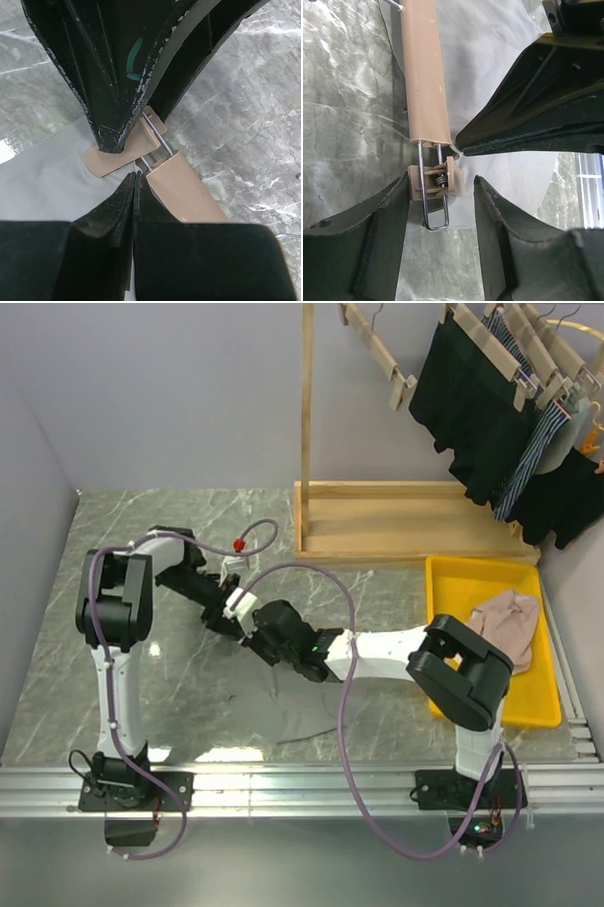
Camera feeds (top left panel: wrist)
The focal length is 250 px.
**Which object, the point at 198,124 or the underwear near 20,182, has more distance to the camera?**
the point at 198,124

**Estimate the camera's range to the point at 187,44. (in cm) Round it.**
Maybe 13 centimeters.

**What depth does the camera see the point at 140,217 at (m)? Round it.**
Its depth is about 0.08 meters.

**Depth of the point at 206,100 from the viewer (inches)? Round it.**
Roughly 8 inches.

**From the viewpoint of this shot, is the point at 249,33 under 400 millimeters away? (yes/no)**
Yes

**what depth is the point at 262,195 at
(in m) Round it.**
I'd estimate 0.21 meters.

